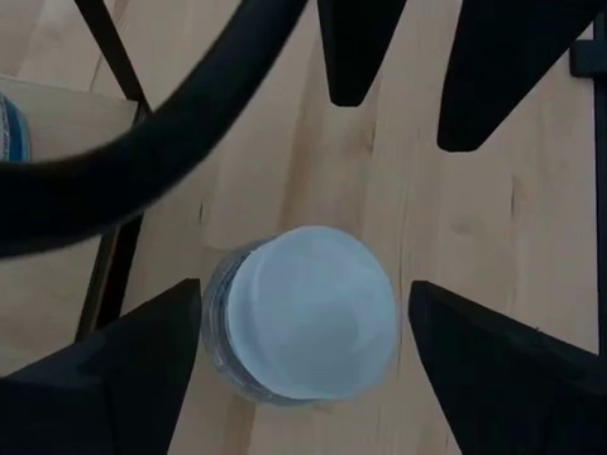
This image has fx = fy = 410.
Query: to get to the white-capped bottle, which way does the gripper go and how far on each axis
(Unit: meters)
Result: About 0.002 m left, 0.010 m down and 0.001 m forward.
